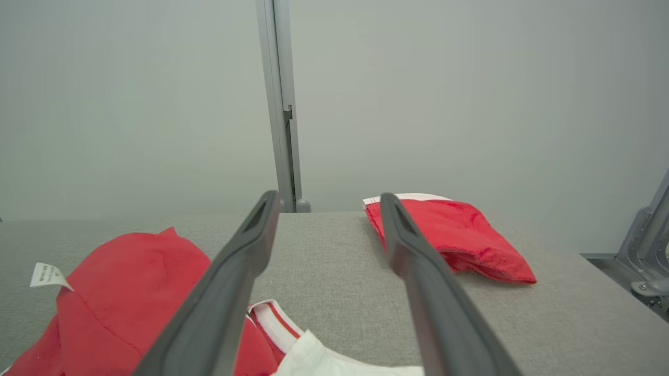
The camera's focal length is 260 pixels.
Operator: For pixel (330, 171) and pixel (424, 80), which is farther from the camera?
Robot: pixel (330, 171)
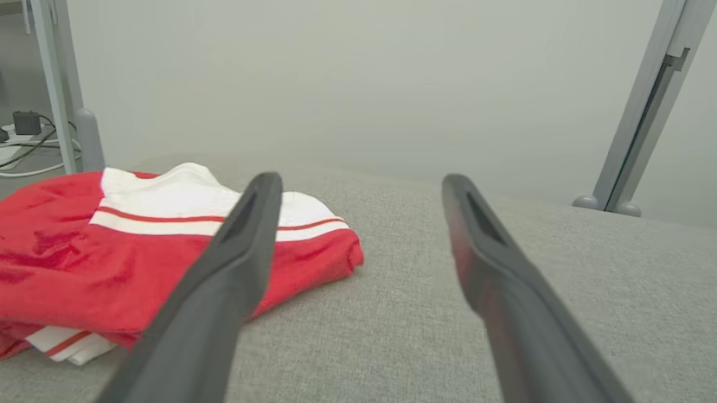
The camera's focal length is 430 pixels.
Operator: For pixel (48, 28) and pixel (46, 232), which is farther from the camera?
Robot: pixel (48, 28)
